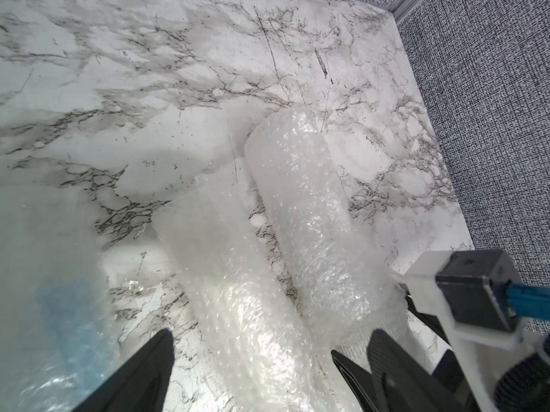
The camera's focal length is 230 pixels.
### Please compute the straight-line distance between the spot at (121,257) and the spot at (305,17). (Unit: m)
0.41 meters

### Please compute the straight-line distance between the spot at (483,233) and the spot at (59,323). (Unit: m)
0.72 meters

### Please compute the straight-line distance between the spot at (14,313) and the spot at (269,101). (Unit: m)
0.29 meters

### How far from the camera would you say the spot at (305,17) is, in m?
0.38 meters

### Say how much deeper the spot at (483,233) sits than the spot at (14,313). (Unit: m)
0.42 meters

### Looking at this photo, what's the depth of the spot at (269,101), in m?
0.30 meters

